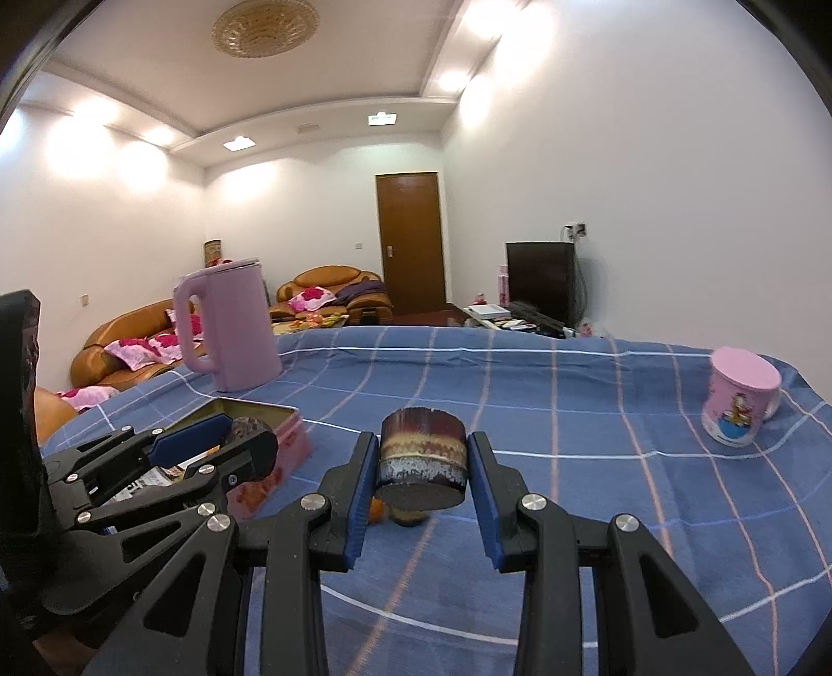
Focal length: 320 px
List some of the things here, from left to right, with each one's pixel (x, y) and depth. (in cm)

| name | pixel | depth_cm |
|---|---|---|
| pink floral pillow | [167, 345] | 201.0 |
| pink bottle | [239, 345] | 46.9 |
| pink floral pillow | [312, 299] | 346.2 |
| brown leather sofa | [334, 278] | 387.4 |
| brown wooden door | [408, 208] | 413.9 |
| black television | [542, 275] | 170.1 |

